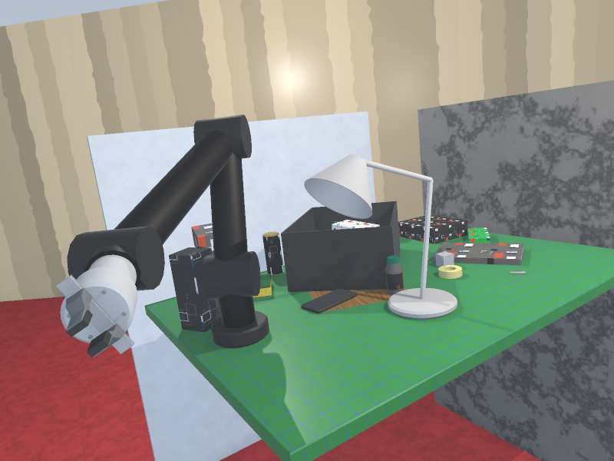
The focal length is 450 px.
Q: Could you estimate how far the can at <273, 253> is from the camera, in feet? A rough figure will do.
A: 5
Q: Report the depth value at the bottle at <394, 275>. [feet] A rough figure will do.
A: 4
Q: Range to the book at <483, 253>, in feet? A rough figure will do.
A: 4
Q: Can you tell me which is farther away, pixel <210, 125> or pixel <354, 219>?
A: pixel <354, 219>
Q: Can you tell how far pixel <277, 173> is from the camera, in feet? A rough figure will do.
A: 6
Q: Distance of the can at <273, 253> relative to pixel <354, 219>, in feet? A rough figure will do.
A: 1
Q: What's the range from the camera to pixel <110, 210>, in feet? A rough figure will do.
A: 5
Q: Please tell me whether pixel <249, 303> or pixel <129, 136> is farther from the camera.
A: pixel <129, 136>
